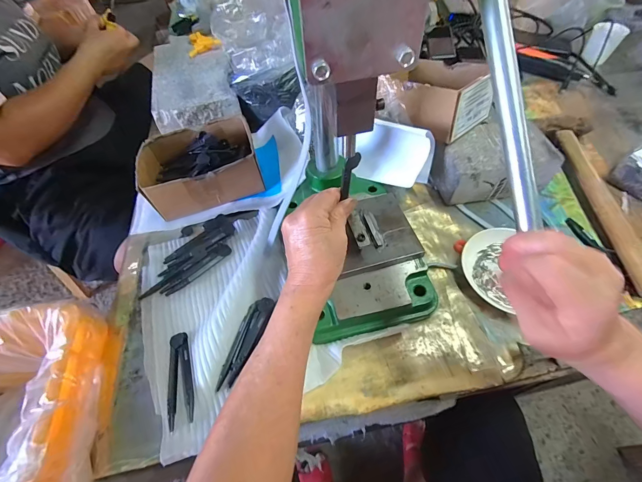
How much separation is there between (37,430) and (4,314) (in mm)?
140

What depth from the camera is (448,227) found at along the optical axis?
0.44 m

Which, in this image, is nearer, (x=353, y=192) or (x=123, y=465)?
(x=123, y=465)

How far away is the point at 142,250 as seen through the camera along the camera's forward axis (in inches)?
17.40

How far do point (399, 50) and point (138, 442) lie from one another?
1.323 feet

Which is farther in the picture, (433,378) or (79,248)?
(79,248)

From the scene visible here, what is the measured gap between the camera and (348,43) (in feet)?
0.63

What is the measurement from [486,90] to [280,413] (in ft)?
1.54

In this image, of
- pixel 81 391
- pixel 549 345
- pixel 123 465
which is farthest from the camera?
pixel 81 391

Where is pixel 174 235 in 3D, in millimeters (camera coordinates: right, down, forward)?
(-212, -8, 452)

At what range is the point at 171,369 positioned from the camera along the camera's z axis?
0.34 metres

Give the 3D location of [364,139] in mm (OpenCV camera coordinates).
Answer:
(63, -150, 461)

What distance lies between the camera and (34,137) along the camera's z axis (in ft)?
1.71

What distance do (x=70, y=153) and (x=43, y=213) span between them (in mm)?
141

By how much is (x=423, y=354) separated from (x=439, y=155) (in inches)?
11.02

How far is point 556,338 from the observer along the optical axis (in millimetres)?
199

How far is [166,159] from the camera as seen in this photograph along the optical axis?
0.49 m

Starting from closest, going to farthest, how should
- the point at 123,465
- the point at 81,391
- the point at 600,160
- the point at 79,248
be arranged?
1. the point at 123,465
2. the point at 81,391
3. the point at 600,160
4. the point at 79,248

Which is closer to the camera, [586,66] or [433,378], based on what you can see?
[433,378]

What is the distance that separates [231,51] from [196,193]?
22.6 cm

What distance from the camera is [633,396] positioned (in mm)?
213

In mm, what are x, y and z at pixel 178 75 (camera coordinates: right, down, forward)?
(-253, -294, 555)

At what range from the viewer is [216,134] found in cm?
50.3
